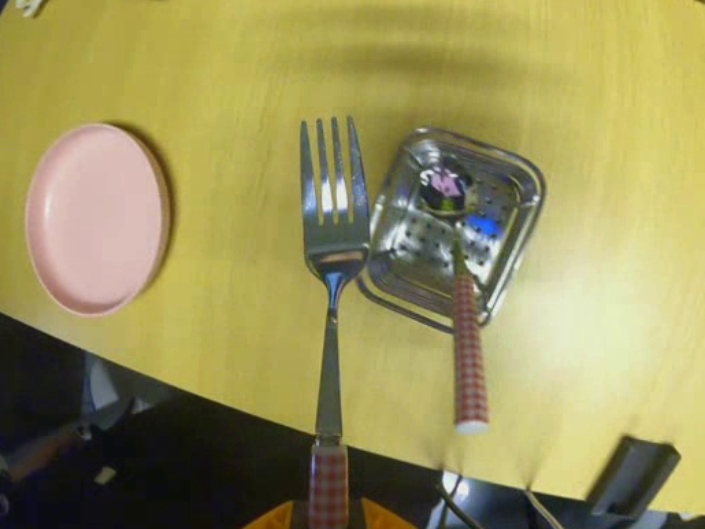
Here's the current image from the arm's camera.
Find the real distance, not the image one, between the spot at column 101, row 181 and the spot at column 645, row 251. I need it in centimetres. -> 46.6 cm
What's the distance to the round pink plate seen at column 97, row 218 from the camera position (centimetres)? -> 39.7 cm
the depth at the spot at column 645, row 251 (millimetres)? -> 255 mm
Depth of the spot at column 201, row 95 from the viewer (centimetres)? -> 35.4 cm
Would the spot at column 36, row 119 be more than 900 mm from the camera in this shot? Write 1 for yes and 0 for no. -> 0
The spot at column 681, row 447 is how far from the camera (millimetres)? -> 243 mm
